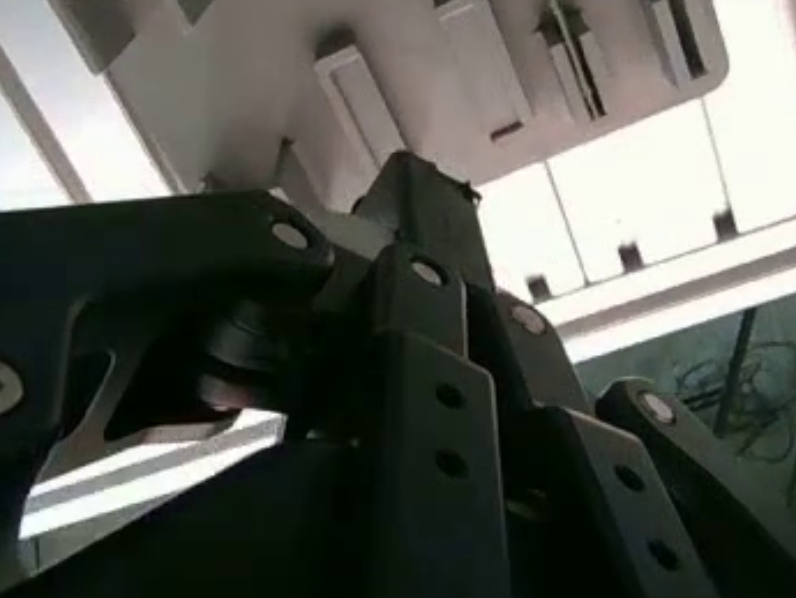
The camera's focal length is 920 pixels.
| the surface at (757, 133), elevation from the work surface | 0.000 m |
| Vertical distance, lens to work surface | 0.335 m |
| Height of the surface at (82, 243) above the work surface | 0.251 m |
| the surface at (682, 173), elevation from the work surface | 0.000 m |
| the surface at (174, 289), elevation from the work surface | 0.249 m |
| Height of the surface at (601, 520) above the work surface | 0.270 m |
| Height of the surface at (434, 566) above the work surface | 0.283 m |
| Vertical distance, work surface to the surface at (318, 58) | 0.017 m |
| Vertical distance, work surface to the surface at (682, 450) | 0.246 m |
